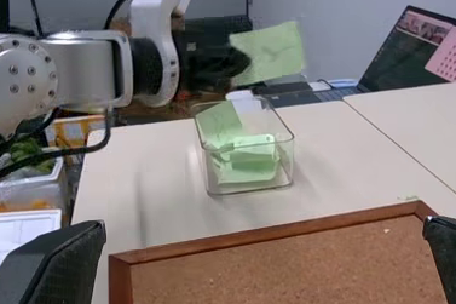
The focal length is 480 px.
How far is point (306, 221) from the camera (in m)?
0.429
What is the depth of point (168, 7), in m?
0.362
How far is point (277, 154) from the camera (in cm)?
51.7
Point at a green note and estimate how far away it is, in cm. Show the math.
Location: (276, 51)
Endpoints: (261, 30), (271, 78)
Size in the image = sqrt((271 - 261)^2 + (78 - 30)^2) = 49 px
Real size: about 4.4 cm
Depth = focal length * real size / size in the image = 480 * 4.4 / 49 = 43.1 cm
